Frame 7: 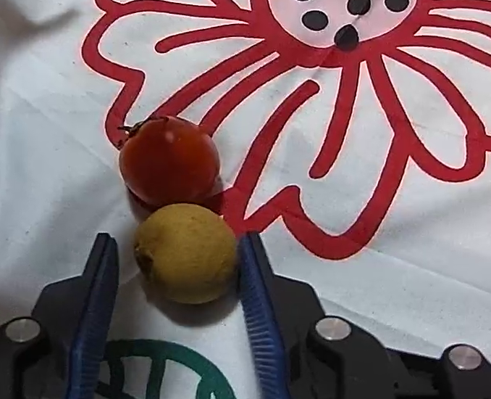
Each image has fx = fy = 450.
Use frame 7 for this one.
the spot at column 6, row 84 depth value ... 0.151 metres
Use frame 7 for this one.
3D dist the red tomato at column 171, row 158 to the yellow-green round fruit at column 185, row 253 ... 0.030 metres
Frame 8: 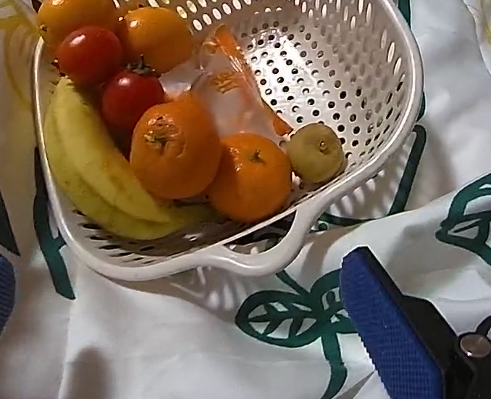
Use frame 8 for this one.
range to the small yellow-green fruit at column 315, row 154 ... 0.200 metres
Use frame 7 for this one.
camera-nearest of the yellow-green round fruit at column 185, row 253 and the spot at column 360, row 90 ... The yellow-green round fruit at column 185, row 253
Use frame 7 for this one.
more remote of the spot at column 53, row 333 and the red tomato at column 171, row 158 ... The red tomato at column 171, row 158
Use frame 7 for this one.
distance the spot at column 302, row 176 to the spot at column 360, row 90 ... 0.041 metres
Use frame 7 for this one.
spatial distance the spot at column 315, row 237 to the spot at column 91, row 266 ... 0.064 metres
